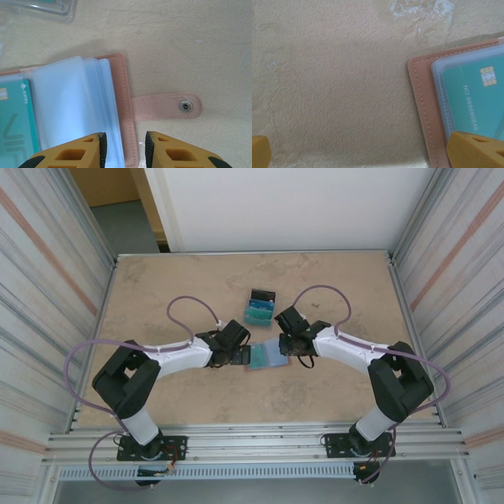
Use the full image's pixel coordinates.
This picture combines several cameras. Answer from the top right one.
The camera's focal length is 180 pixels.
What forward advance puts the fingertips level with the teal credit card at 472,100 (cm)?

1.9

Test item: indicate whether the teal credit card at 472,100 is located left or right of the gripper.

right

Which direction along the image's vertical axis must the gripper shift to point at the teal credit card at 472,100?

up

